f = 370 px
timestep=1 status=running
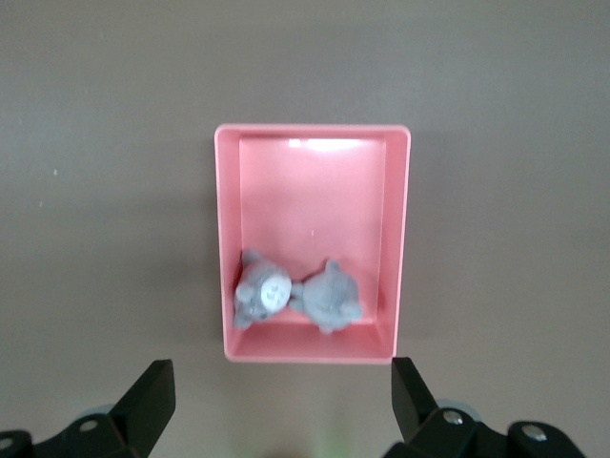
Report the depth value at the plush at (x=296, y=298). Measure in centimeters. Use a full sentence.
The plush at (x=296, y=298) appears at a camera distance of 57.3 centimetres.

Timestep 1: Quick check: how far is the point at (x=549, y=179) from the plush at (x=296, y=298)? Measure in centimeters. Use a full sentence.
As the crow flies, the point at (x=549, y=179) to the plush at (x=296, y=298) is 42.2 centimetres.

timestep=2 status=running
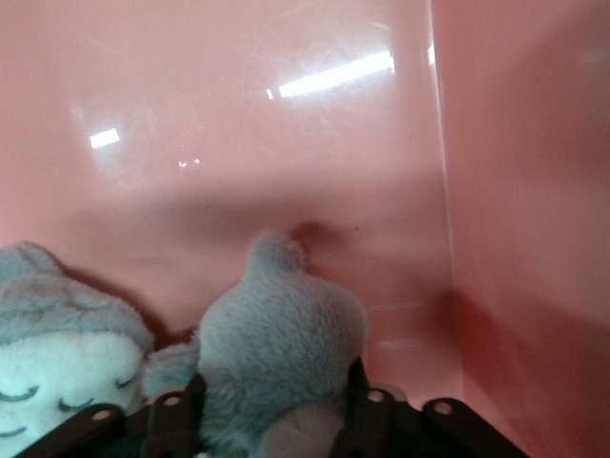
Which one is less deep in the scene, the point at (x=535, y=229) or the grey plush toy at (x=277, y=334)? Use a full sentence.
Comparing how far the point at (x=535, y=229) and the grey plush toy at (x=277, y=334) are from the camera, the nearer is the point at (x=535, y=229).

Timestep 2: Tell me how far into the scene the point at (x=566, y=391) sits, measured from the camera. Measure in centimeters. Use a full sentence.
Relative to the camera, the point at (x=566, y=391) sits at a depth of 9.1 centimetres.

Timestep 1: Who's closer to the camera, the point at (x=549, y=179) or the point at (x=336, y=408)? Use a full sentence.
Of the point at (x=549, y=179) and the point at (x=336, y=408), nearest the camera position is the point at (x=549, y=179).

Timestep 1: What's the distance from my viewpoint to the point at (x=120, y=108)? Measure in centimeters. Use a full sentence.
The estimated depth of the point at (x=120, y=108) from the camera is 54.1 centimetres.

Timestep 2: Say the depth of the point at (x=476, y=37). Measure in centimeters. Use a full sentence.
Looking through the camera, the point at (x=476, y=37) is about 10.8 centimetres away.

